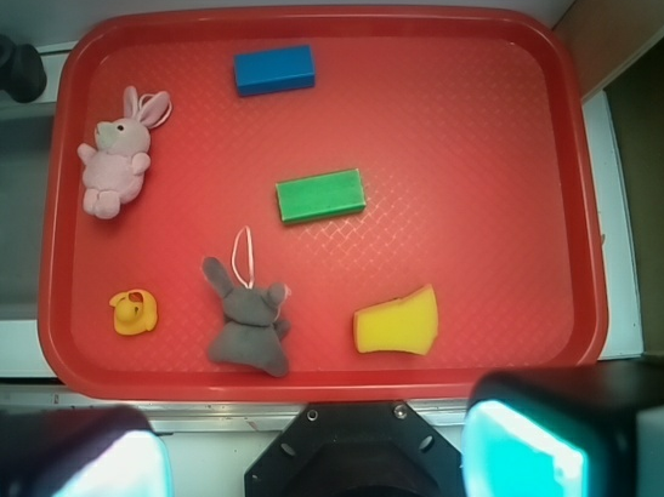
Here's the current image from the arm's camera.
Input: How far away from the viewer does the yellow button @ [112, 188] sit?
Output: I don't see any yellow button in this image.
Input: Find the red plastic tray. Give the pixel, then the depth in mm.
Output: [533, 155], 307 millimetres
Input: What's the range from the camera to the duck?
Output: The estimated depth of the duck from the camera is 267 millimetres.
